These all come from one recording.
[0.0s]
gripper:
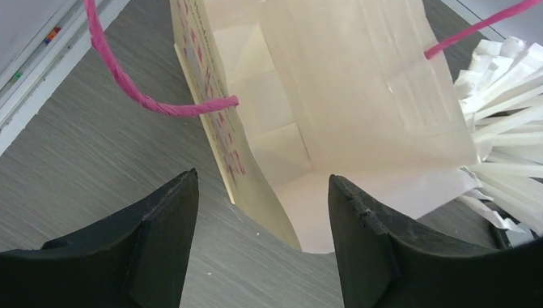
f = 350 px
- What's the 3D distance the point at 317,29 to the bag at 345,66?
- about 5 centimeters
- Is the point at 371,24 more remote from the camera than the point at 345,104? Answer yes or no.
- no
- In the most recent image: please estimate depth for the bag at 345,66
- about 27 centimeters
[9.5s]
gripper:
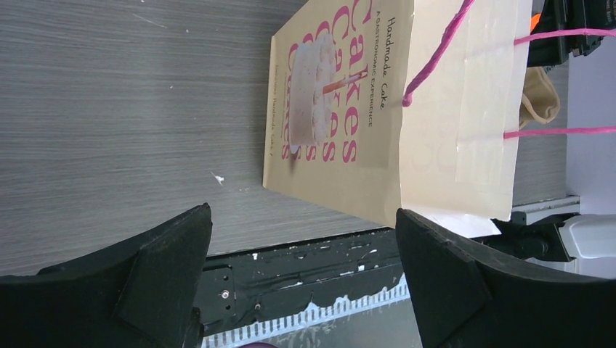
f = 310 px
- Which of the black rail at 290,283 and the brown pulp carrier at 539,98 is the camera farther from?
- the brown pulp carrier
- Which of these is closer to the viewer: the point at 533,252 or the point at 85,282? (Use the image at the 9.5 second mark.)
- the point at 85,282
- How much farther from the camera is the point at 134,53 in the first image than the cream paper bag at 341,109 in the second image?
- 16 centimeters
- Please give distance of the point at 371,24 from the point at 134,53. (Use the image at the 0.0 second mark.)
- about 30 centimeters
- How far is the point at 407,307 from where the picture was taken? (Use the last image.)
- about 55 centimeters
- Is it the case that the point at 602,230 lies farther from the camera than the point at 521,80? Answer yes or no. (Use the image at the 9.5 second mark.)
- yes
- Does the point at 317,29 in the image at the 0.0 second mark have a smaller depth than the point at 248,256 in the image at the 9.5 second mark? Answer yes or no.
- yes
